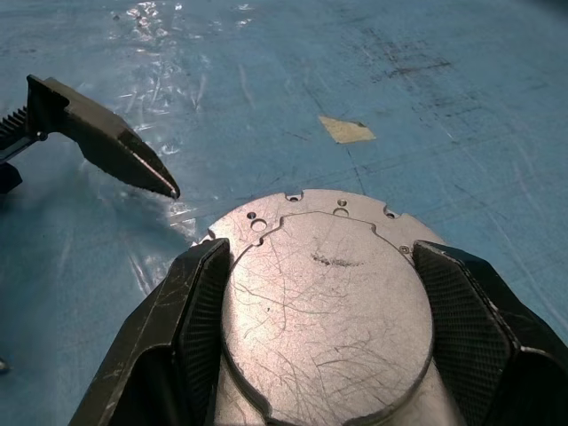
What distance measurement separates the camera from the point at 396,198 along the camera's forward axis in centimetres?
17.2

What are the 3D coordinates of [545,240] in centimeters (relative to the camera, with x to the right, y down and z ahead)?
(12.3, 1.2, 16.0)

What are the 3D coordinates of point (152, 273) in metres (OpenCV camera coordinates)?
(-0.053, 0.024, 0.145)

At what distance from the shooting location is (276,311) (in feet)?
0.283

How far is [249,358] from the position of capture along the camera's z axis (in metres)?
0.078

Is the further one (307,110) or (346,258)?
(307,110)

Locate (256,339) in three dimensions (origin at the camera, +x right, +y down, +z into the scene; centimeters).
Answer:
(-0.5, 2.9, 8.1)

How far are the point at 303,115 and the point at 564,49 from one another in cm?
23.2

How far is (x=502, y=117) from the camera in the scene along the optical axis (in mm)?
215

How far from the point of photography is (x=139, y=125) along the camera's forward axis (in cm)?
19.8

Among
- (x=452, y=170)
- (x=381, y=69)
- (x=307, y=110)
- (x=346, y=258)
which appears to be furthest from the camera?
(x=381, y=69)

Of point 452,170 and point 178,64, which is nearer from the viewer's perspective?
point 452,170

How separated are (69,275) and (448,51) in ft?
0.952

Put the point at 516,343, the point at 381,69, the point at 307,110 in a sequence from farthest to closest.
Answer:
the point at 381,69 → the point at 307,110 → the point at 516,343

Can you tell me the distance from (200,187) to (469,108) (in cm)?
17.5

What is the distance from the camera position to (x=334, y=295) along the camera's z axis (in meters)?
0.089

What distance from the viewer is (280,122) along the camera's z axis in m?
0.205

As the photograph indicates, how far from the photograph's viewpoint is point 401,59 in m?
0.254

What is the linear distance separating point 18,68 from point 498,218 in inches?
11.73

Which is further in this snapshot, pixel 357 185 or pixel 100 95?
pixel 100 95

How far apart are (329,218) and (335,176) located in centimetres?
7.7

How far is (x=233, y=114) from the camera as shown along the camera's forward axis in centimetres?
20.7
